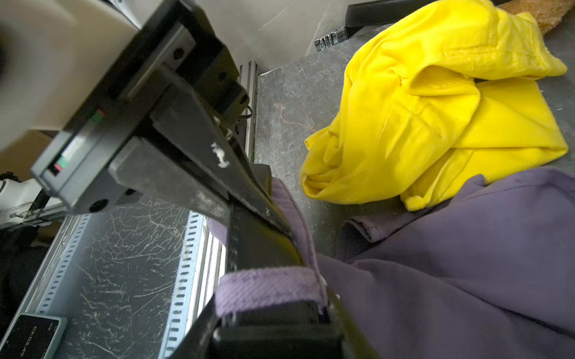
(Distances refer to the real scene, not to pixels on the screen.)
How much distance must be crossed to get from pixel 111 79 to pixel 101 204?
5.9 cm

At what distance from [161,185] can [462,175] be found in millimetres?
326

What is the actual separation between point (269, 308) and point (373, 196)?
21.7cm

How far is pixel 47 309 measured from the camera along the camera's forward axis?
436mm

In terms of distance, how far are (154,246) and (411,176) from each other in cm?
45.7

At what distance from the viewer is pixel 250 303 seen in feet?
0.221

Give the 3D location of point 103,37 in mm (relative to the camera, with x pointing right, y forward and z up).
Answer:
(-72, 83, 55)

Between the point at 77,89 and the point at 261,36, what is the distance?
22.25 inches

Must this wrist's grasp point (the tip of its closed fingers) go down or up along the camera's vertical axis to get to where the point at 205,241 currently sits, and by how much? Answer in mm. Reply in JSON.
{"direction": "down", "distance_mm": 54}

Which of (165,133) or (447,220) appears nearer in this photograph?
(165,133)

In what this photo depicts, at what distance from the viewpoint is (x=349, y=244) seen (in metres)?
0.268

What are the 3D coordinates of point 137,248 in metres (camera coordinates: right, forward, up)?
(-0.292, 0.420, -0.134)

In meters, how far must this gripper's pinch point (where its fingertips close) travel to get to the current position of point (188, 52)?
0.122

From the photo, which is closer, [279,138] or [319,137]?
[319,137]

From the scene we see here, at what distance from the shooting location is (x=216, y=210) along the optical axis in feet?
0.319

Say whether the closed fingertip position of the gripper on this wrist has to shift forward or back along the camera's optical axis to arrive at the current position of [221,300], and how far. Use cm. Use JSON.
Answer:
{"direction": "back", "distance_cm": 2.8}

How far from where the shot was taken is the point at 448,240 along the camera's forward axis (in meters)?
0.218

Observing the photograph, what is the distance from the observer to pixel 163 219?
429 mm

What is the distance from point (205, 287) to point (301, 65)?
0.497 meters

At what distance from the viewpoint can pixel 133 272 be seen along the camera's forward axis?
394 millimetres

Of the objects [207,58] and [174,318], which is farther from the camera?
[174,318]

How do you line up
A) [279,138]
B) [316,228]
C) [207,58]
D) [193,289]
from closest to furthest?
[207,58], [316,228], [193,289], [279,138]

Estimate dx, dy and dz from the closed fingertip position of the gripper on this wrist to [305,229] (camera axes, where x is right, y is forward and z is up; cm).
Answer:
(1.4, 1.2, 2.6)

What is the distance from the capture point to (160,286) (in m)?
0.357

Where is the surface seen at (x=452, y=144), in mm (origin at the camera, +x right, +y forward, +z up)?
(225, 256, 42)

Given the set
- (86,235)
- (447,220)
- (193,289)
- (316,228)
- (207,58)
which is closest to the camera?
(207,58)

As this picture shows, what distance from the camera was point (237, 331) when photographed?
60mm
